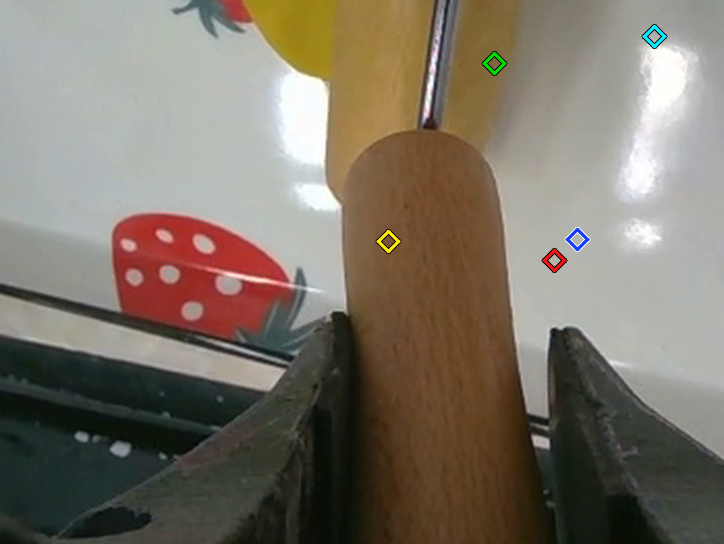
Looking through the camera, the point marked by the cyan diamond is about 208 millimetres away.
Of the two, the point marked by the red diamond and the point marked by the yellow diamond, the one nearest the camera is the point marked by the yellow diamond.
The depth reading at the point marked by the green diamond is 187 millimetres.
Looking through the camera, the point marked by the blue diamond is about 246 millimetres away.
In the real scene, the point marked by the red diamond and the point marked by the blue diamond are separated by 10 millimetres, point to point.
